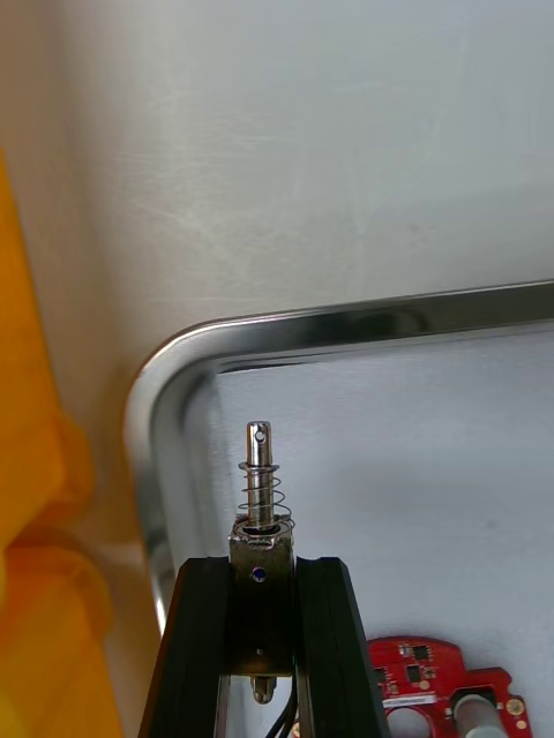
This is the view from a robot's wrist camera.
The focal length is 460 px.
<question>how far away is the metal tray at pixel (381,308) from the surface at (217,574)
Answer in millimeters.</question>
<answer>Approximately 83 mm.</answer>
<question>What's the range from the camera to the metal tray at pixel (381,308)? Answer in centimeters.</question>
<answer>Approximately 13.1 cm.</answer>
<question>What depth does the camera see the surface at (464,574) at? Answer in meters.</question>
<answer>Approximately 0.173 m.</answer>
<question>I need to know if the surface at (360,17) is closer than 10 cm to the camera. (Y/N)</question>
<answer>N.</answer>
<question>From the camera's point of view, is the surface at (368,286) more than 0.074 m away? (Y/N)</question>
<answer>Y.</answer>
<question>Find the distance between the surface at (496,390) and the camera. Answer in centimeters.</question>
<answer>Approximately 16.1 cm.</answer>
